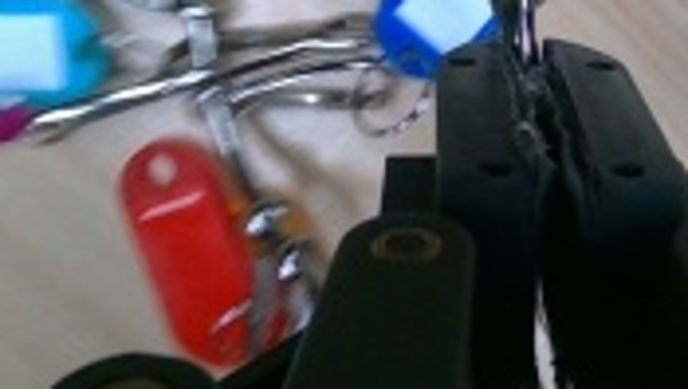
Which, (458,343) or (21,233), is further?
(21,233)

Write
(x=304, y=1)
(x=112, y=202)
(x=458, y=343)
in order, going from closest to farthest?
(x=458, y=343)
(x=304, y=1)
(x=112, y=202)

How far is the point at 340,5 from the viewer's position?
161 millimetres

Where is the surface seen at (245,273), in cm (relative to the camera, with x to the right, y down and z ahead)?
(-1.9, 1.5, 17.9)

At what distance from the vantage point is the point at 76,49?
0.165 meters

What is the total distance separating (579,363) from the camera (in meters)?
0.083

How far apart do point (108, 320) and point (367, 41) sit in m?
0.084

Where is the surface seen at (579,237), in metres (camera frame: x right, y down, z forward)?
(0.022, 0.004, 0.079)

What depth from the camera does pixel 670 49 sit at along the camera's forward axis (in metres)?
0.155

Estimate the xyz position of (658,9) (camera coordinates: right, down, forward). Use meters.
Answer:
(0.059, -0.034, 0.152)

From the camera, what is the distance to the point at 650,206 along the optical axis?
7.6 centimetres

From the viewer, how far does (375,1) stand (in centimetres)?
16.0

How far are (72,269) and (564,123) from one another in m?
0.130

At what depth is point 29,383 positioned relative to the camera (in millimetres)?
203

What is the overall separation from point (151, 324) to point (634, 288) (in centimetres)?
13.5

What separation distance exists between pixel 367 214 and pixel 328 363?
0.118 meters

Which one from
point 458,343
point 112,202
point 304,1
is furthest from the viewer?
point 112,202

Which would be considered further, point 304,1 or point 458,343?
point 304,1

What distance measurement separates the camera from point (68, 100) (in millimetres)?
173

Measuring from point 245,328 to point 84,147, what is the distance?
1.92 inches

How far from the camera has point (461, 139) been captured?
3.40 inches
